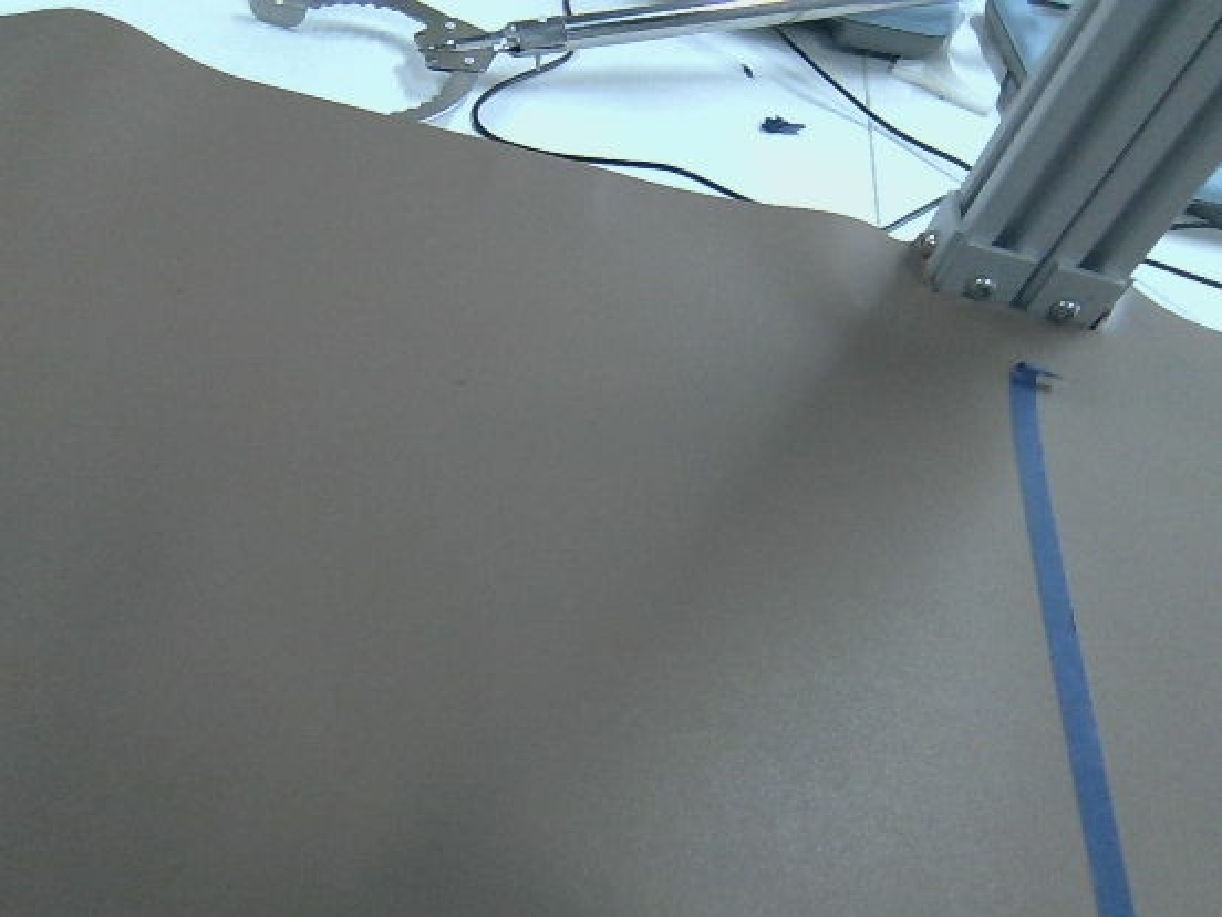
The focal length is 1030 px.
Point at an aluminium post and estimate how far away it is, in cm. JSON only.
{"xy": [1083, 180], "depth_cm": 33.7}
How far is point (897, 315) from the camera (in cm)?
36.8
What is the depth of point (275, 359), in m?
0.305
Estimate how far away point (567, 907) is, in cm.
22.5
